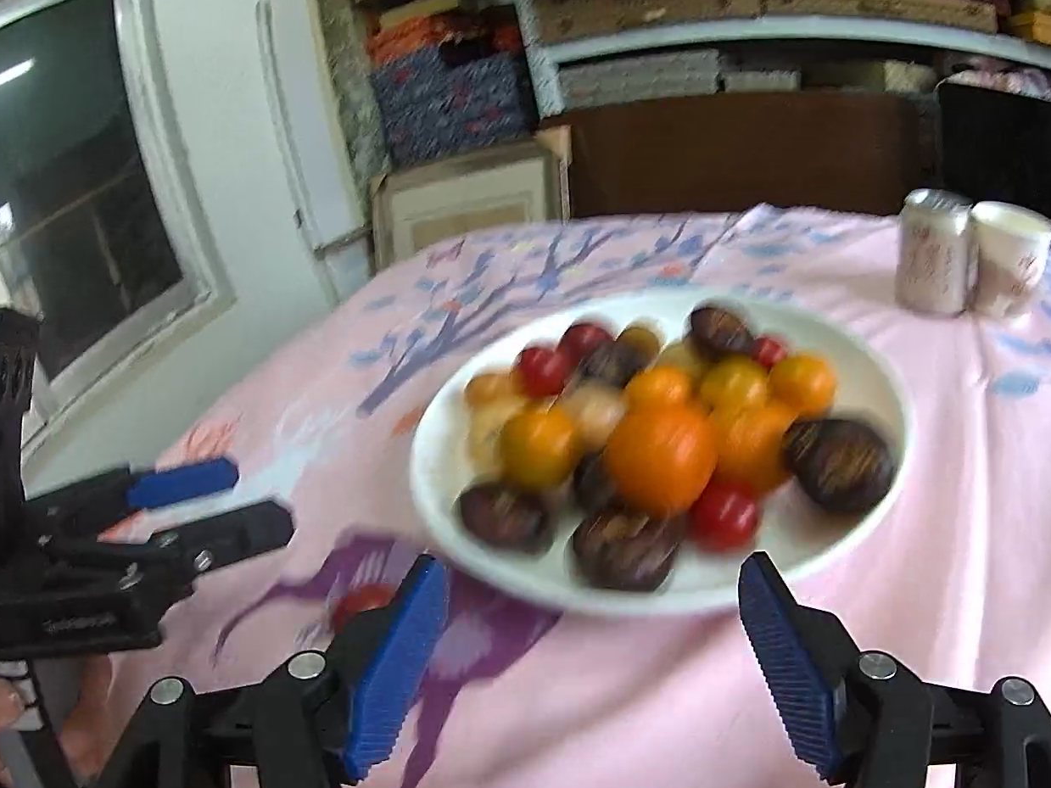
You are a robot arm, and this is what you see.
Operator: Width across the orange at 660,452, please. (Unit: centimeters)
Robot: That'd be about 4.3 centimetres.
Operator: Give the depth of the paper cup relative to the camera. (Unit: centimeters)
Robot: I'd estimate 27.3 centimetres.
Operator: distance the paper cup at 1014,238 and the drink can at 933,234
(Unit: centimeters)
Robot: Estimated: 6.7 centimetres.
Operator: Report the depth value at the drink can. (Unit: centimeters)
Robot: It's about 31.3 centimetres away.
